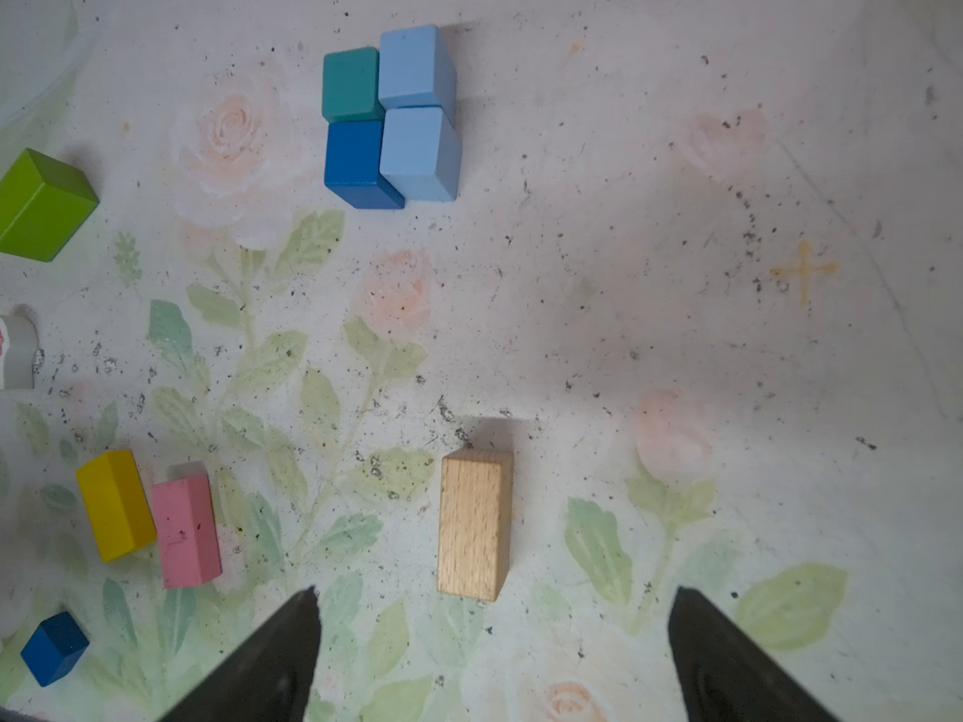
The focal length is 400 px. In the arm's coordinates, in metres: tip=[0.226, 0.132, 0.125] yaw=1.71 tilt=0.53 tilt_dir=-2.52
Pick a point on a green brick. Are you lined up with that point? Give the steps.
Green brick: at (43, 201)
Spot straight below the gripper: (551, 485)
Error right in the picture ≈ -0.319 m
Error up in the picture ≈ 0.158 m
Picture right, in the arm's axes = (cos(yaw), sin(yaw)) = (cos(1.71), sin(1.71)) = (-0.139, 0.990)
Picture up, in the arm's axes = (-sin(yaw), cos(yaw)) = (-0.990, -0.139)
Move = error right * picture right + error up * picture up = -0.319 * (-0.139, 0.990) + 0.158 * (-0.990, -0.139) = (-0.112, -0.338) m
New position = tip + move = (0.226, 0.132) + (-0.112, -0.338) = (0.114, -0.206) m
Distance to move = sqrt((-0.112)^2 + (-0.338)^2) = 0.356 m
Lined up (within 0.02 m)? 0.356 >= 0.02, so no
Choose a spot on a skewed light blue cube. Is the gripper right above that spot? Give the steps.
Skewed light blue cube: at (420, 163)
Spot straight below the gripper: (551, 485)
Error right in the picture ≈ -0.058 m
Error up in the picture ≈ 0.146 m
Picture right, in the arm's axes = (cos(yaw), sin(yaw)) = (cos(1.71), sin(1.71)) = (-0.139, 0.990)
Picture up, in the arm's axes = (-sin(yaw), cos(yaw)) = (-0.990, -0.139)
Move = error right * picture right + error up * picture up = -0.058 * (-0.139, 0.990) + 0.146 * (-0.990, -0.139) = (-0.136, -0.078) m
New position = tip + move = (0.226, 0.132) + (-0.136, -0.078) = (0.090, 0.054) m
Distance to move = sqrt((-0.136)^2 + (-0.078)^2) = 0.157 m
Lined up (within 0.02 m)? 0.157 >= 0.02, so no
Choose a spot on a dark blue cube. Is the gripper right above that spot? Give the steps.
Dark blue cube: at (51, 653)
Spot straight below the gripper: (551, 485)
Error right in the picture ≈ -0.332 m
Error up in the picture ≈ -0.120 m
Picture right, in the arm's axes = (cos(yaw), sin(yaw)) = (cos(1.71), sin(1.71)) = (-0.139, 0.990)
Picture up, in the arm's axes = (-sin(yaw), cos(yaw)) = (-0.990, -0.139)
Move = error right * picture right + error up * picture up = -0.332 * (-0.139, 0.990) + (-0.120) * (-0.990, -0.139) = (0.165, -0.312) m
New position = tip + move = (0.226, 0.132) + (0.165, -0.312) = (0.391, -0.180) m
Distance to move = sqrt(0.165^2 + (-0.312)^2) = 0.353 m
Lined up (within 0.02 m)? 0.353 >= 0.02, so no
